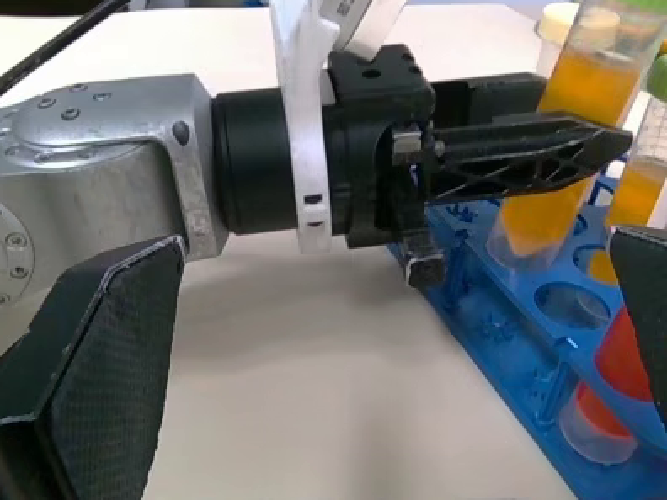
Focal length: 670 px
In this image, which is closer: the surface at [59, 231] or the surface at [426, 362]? the surface at [59, 231]
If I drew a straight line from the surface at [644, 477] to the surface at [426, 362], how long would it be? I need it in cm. 9.0 cm
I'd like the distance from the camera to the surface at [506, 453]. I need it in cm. 24.0 cm
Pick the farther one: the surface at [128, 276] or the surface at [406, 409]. the surface at [406, 409]
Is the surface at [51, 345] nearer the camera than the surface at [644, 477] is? yes
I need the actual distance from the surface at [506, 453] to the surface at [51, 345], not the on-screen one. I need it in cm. 20.5 cm
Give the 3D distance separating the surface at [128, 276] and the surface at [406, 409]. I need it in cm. 18.6 cm
